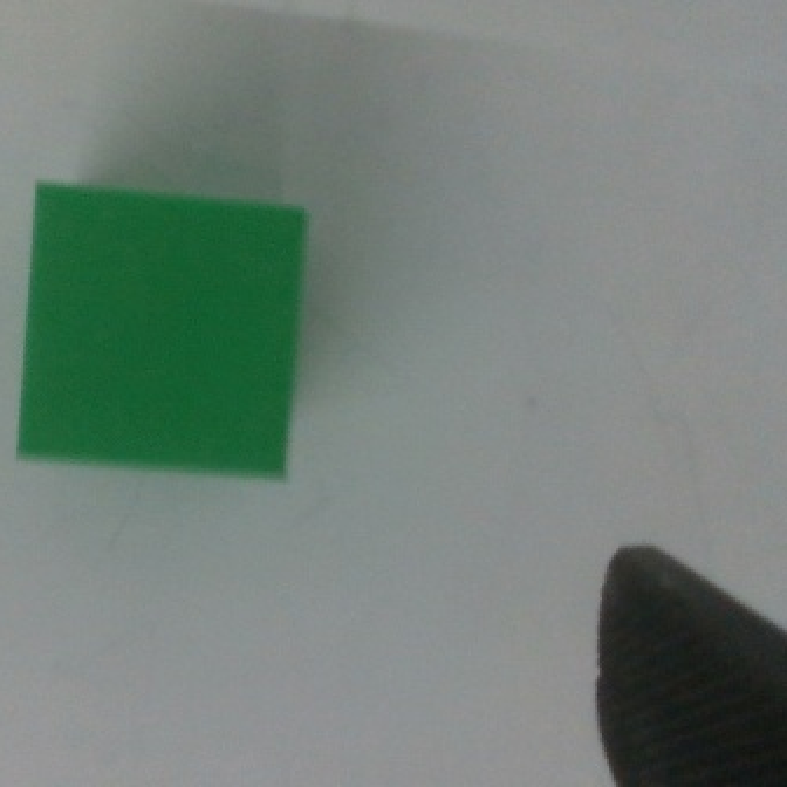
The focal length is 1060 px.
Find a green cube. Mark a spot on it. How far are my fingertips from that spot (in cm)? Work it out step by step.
Where the fingertips would meet: at (283, 625), depth ≈ 11.9 cm
Green cube: at (160, 329), depth ≈ 19.1 cm
Ahead = object depth − fingertip depth = 19.1 − 11.9 = 7.2 cm
Right of the fingertips ≈ -2.0 cm
Down from the fingertips ≈ -3.6 cm
Straight-line distance = √(ahead² + right² + down²) = √(7.2² + (-2.0)² + (-3.6)²) = 8.3 cm
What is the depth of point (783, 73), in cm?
24.3
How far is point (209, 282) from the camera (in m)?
0.192
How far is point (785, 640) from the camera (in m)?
0.094
